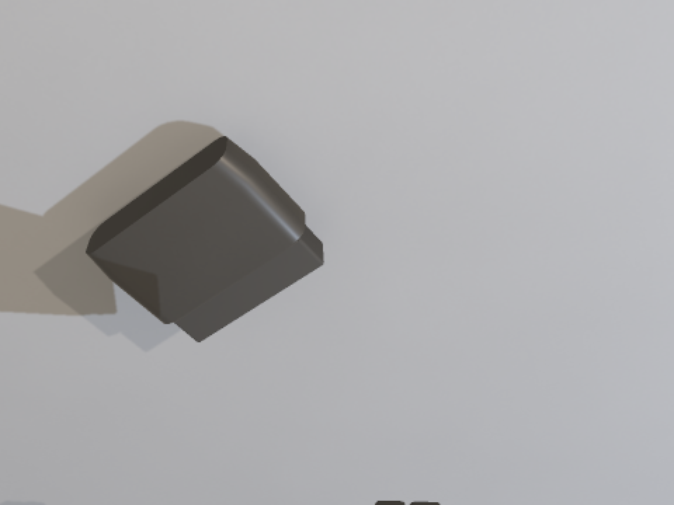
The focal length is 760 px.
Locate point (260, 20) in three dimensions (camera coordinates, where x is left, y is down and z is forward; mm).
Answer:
(12, -35, 116)

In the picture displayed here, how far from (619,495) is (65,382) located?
0.137 meters

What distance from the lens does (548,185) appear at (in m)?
0.136

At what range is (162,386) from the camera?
0.160 metres

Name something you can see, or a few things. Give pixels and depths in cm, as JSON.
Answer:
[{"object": "plug", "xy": [207, 241], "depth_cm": 12.7}]

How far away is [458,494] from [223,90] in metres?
0.119

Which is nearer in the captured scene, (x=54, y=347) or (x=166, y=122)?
(x=166, y=122)

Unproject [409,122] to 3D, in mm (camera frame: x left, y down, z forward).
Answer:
(-12, -22, 127)

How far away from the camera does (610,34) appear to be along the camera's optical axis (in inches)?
4.74

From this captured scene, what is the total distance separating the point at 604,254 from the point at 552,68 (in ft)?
0.137

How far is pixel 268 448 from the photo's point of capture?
174 mm

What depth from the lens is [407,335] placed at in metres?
0.156

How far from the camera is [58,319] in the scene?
148 millimetres

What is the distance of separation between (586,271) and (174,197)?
3.15 inches

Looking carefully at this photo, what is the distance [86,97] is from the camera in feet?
0.398

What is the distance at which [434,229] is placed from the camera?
141mm
